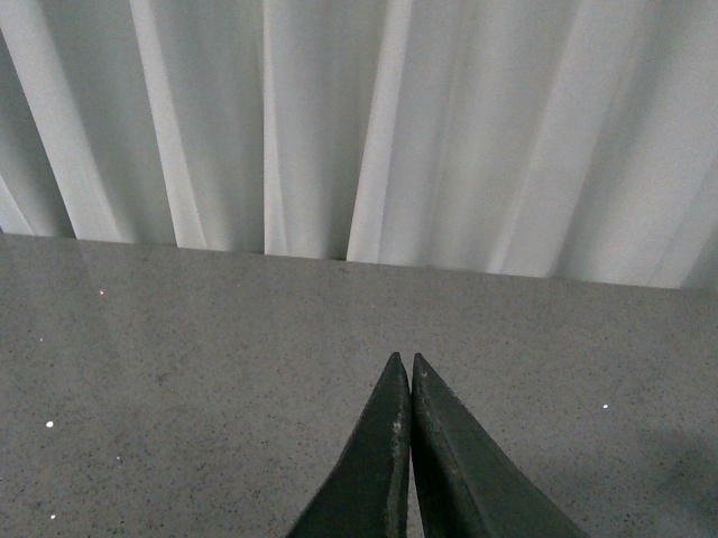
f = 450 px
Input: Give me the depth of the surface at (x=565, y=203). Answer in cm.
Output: approximately 56.8 centimetres
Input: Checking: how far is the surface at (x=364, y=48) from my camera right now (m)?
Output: approximately 0.506 metres
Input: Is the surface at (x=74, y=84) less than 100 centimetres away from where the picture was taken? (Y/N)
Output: Y
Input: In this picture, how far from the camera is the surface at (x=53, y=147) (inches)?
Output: approximately 22.4 inches
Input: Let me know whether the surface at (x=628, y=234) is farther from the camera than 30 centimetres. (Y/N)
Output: Y
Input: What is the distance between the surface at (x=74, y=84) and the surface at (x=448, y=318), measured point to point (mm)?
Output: approximately 518 millimetres
